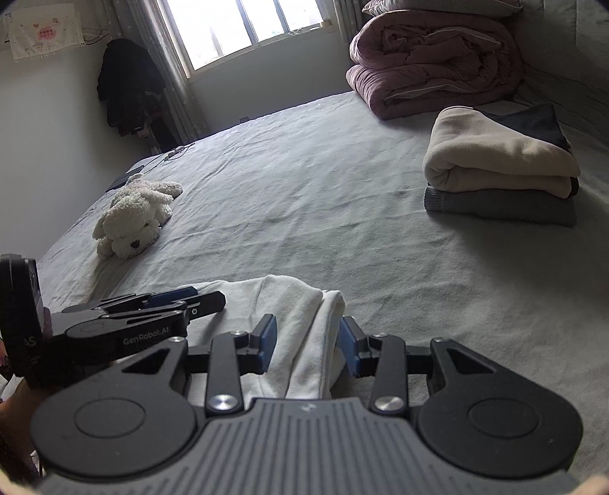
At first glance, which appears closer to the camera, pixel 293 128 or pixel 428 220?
pixel 428 220

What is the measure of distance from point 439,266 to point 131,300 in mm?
292

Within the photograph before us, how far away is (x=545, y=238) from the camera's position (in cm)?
22.3

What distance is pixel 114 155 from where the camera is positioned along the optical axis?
6.443 ft

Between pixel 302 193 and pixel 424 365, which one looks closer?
pixel 424 365

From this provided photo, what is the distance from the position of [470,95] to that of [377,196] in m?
0.544

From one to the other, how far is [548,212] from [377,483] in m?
0.330

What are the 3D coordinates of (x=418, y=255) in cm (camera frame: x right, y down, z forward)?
(11.4, 0.3, 27.4)

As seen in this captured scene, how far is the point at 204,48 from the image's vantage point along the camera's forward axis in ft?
6.593

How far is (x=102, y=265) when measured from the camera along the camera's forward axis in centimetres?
52.4

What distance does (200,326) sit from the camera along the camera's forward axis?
23.4 centimetres

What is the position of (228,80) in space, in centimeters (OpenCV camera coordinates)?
(-67.9, -151.1, 208.8)

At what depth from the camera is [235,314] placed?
23.1 centimetres

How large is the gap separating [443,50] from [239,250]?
727 mm

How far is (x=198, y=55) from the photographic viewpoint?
2046 millimetres

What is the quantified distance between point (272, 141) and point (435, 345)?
2.754ft

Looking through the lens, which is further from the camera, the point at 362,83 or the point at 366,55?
the point at 362,83

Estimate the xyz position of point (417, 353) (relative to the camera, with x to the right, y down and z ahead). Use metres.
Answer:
(0.037, 0.034, 0.085)

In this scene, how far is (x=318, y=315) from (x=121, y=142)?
2.704 m

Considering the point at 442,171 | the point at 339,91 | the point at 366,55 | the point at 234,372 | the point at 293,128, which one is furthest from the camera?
the point at 339,91

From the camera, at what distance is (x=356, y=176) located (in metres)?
0.450

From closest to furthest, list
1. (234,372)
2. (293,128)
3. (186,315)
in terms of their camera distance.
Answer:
1. (234,372)
2. (186,315)
3. (293,128)

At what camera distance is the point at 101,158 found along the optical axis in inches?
71.72
